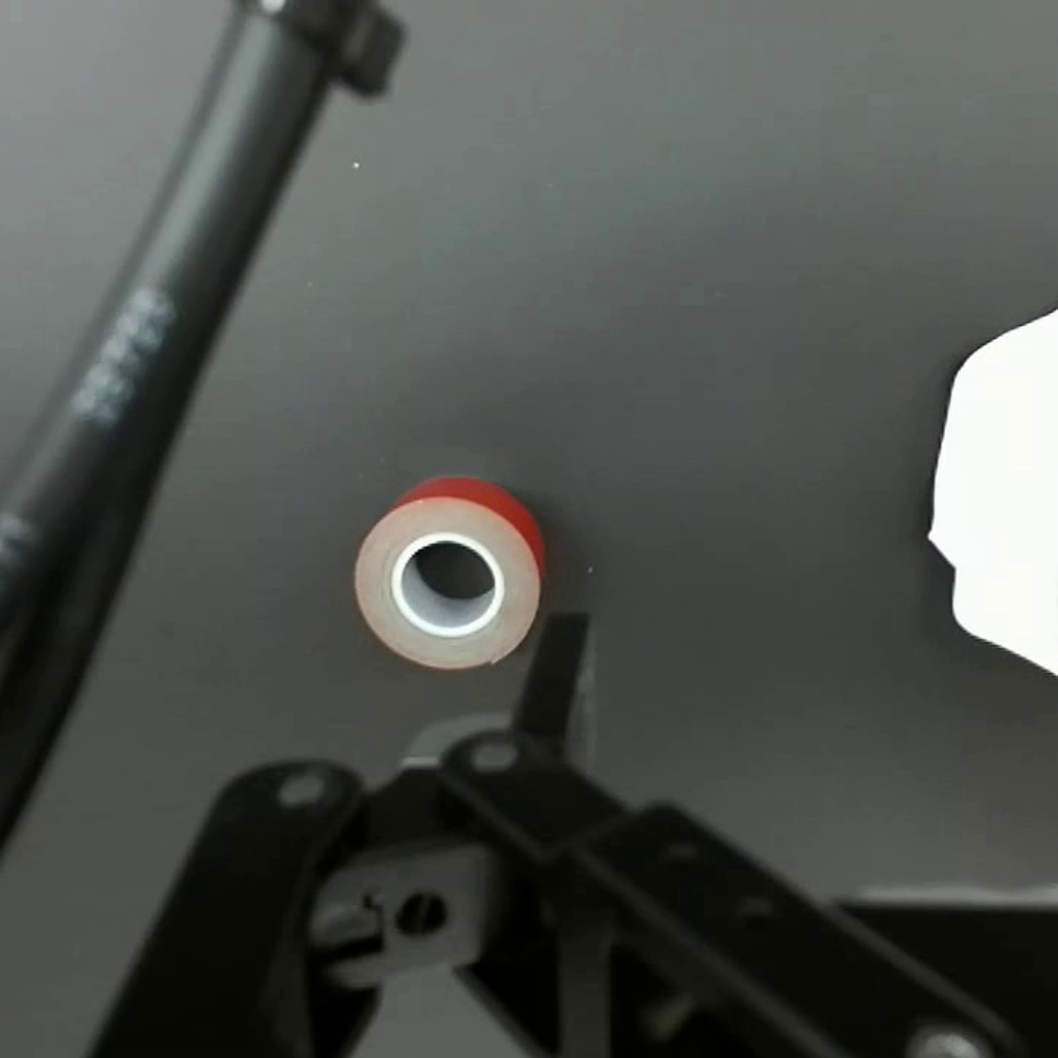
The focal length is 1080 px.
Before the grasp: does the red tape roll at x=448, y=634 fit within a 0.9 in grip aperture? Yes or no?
no
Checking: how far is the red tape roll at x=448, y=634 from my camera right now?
12.3 in
